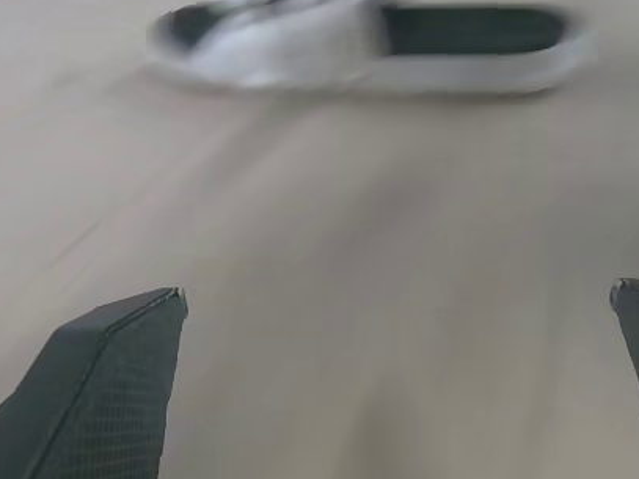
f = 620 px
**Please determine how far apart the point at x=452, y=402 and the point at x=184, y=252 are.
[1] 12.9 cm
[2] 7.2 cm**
1

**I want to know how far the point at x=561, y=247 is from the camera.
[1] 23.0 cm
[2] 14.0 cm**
1

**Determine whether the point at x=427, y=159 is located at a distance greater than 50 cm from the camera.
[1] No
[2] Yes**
1

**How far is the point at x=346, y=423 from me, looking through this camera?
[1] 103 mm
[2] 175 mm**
2

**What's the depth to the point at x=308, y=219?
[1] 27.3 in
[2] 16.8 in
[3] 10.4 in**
3

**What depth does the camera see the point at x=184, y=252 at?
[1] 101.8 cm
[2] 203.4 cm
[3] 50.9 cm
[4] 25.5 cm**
4

